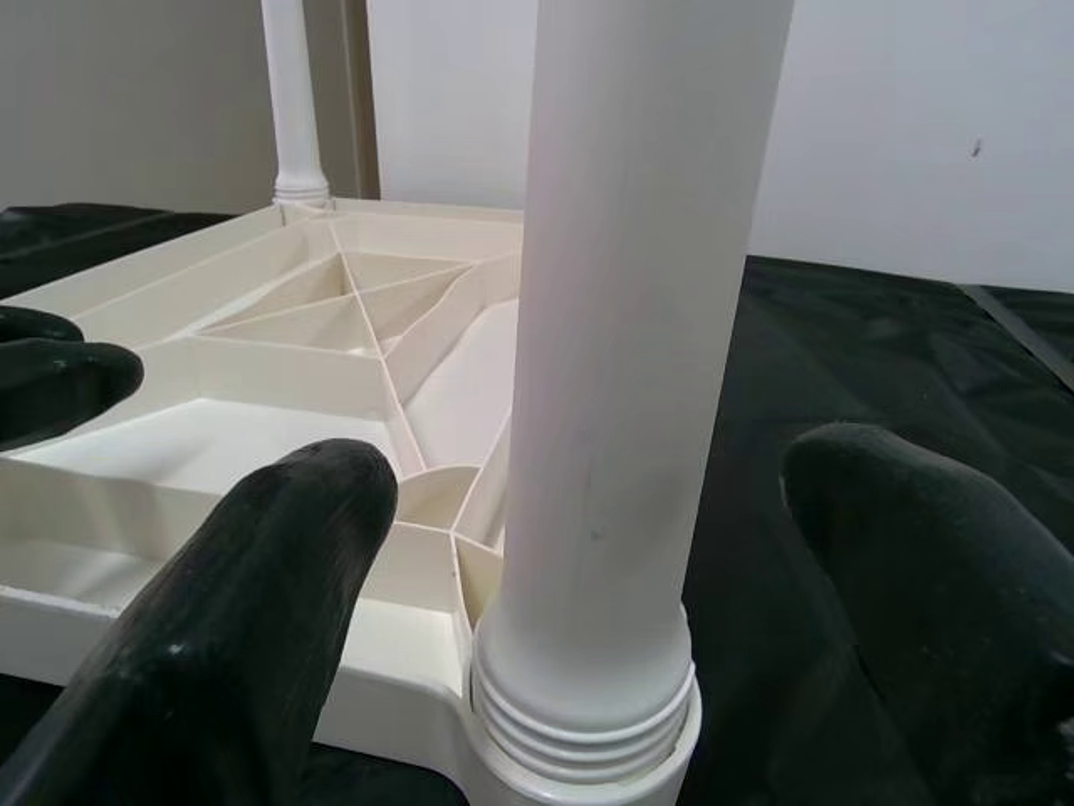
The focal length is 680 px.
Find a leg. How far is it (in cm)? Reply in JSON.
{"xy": [621, 336], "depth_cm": 10.8}
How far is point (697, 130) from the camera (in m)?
0.098
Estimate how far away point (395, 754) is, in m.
0.161
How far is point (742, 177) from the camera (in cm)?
10.6
